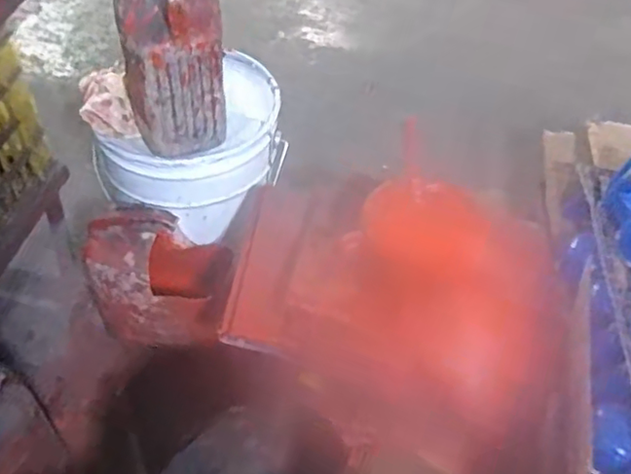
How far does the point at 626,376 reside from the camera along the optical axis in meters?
0.804

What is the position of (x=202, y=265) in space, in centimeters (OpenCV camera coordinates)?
(-18.4, 4.2, 97.8)

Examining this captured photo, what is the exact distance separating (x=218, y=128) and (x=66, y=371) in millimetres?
509

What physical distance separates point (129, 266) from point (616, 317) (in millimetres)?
644

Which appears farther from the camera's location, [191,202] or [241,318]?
[191,202]

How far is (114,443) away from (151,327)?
0.188m

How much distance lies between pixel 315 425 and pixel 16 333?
0.654m

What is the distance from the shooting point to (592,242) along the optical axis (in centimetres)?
95.8

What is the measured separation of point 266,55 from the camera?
148.1 cm

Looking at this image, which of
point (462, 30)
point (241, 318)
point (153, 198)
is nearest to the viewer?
point (241, 318)

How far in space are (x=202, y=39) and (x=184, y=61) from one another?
1.32 inches

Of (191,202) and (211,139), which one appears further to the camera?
(191,202)

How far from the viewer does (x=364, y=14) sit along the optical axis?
5.401 feet

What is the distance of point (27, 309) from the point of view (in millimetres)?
1012

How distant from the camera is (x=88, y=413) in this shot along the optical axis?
0.938 metres

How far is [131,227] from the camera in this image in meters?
0.837

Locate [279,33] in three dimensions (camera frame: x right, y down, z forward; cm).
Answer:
(-9.6, -53.0, 154.5)

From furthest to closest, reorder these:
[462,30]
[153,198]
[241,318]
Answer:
[462,30]
[153,198]
[241,318]

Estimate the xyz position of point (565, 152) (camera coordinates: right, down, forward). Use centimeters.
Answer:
(44.1, -15.6, 112.3)

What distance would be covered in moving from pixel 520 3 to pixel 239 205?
1.190m

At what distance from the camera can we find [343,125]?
1.404 meters

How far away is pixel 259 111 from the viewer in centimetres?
88.4
